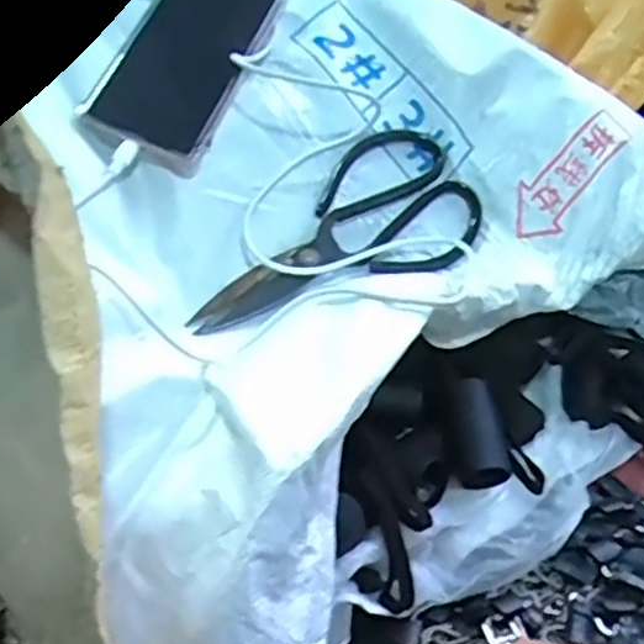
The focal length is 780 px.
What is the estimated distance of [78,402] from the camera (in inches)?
10.60

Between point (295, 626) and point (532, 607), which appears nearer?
point (295, 626)

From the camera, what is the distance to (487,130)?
1.740ft

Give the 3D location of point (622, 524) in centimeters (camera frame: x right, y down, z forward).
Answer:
(17.2, 11.6, 44.6)

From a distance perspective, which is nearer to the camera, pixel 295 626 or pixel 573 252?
pixel 295 626

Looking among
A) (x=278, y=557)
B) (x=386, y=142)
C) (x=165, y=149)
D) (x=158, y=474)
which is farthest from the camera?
(x=386, y=142)

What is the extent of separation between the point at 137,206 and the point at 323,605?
261 mm

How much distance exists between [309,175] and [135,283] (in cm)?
13.7

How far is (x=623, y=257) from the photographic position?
0.479 m

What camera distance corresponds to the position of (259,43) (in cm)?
52.1

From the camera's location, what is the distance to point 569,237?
49.9 centimetres

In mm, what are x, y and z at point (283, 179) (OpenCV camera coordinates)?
(-25, -93, 509)

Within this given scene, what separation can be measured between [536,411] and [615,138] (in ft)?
0.598

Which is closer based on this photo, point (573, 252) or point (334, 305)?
point (334, 305)

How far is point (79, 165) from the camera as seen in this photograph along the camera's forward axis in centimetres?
46.0

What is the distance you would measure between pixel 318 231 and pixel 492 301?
0.125 meters

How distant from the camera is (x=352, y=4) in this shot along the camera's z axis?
553mm

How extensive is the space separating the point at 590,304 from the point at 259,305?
0.692 ft

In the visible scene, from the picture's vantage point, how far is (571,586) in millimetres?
415

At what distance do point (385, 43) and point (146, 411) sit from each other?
0.311 m

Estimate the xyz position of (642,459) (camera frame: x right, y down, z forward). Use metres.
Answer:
(0.205, 0.088, 0.496)

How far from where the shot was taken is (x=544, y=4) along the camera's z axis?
0.628 m

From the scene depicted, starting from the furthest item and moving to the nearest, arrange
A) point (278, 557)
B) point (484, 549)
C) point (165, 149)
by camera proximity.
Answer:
point (165, 149) > point (484, 549) > point (278, 557)
